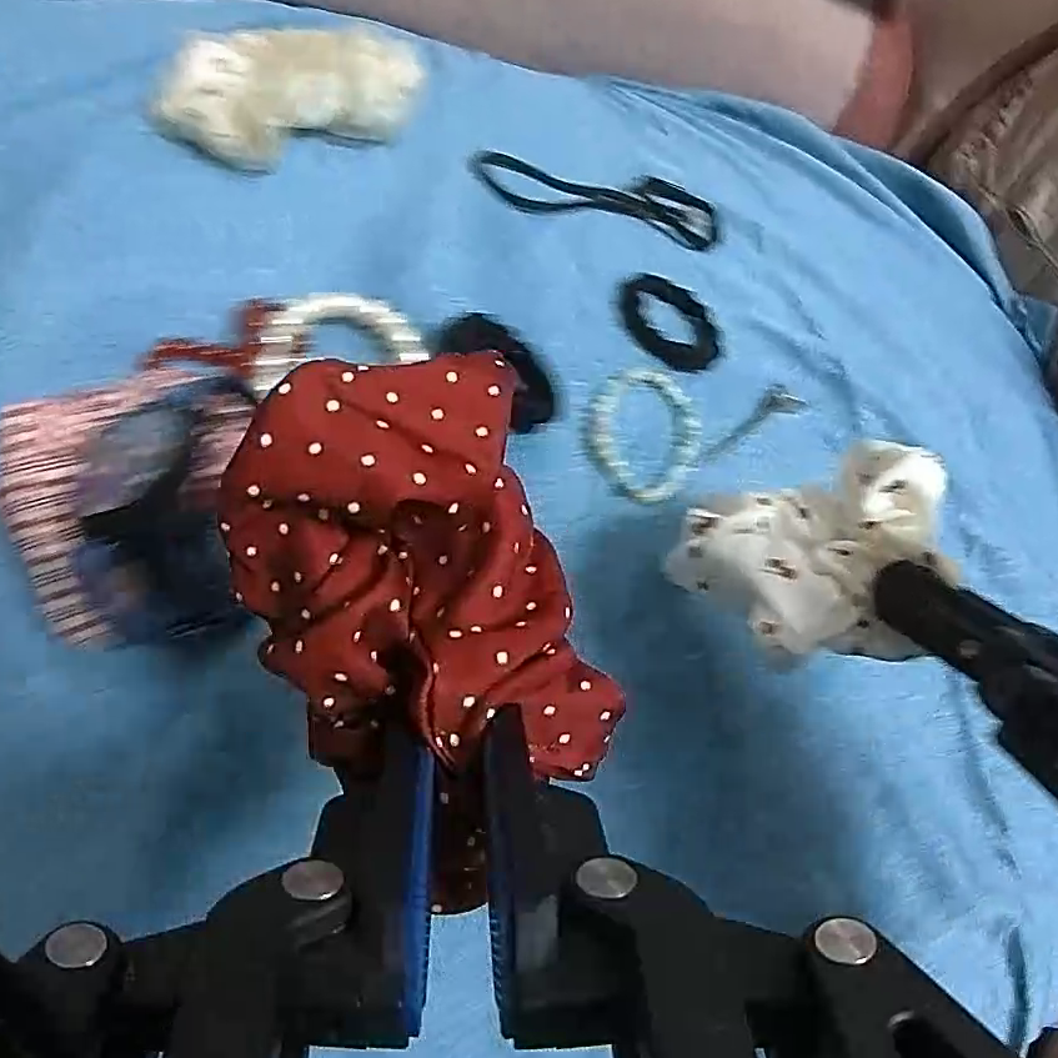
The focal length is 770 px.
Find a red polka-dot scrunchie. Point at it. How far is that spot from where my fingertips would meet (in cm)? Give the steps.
Where the fingertips would meet: pixel (459, 728), depth ~ 13.1 cm
Red polka-dot scrunchie: pixel (392, 519), depth ~ 11.9 cm
Forward = object depth - fingertip depth = 11.9 - 13.1 = -1.2 cm
Right of the fingertips ~ -1.0 cm
Down from the fingertips ~ -3.6 cm
Total distance = sqrt(forward**2 + right**2 + down**2) = sqrt((-1.2)**2 + (-1.0)**2 + (-3.6)**2) = 3.9 cm
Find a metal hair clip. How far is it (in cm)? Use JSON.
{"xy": [755, 419], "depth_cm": 32.9}
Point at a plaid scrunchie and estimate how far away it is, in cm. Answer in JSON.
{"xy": [93, 506], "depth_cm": 17.3}
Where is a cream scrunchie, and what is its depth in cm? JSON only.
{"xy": [286, 94], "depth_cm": 29.1}
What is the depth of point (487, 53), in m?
0.486
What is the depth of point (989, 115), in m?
0.522
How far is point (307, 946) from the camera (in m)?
0.072
